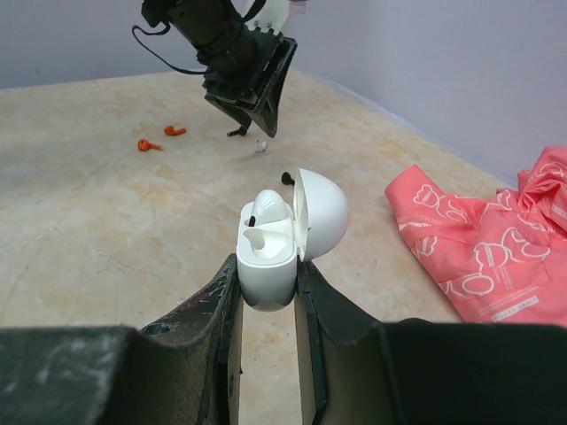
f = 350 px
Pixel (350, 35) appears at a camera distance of 72.4 centimetres.
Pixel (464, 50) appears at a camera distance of 56.2 centimetres.
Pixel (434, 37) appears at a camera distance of 59.3 centimetres.
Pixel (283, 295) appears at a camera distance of 11.5 centimetres.
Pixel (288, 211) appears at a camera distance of 13.4 centimetres.
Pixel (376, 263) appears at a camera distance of 37.8 centimetres.
